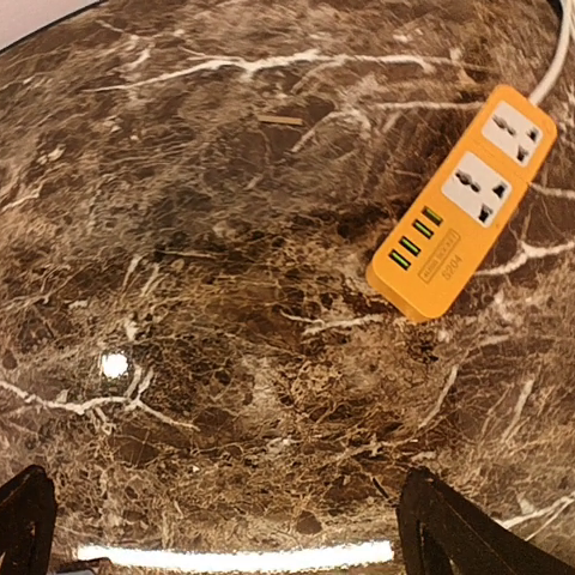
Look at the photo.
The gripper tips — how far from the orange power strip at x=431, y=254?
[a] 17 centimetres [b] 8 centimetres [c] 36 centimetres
[a] 17 centimetres
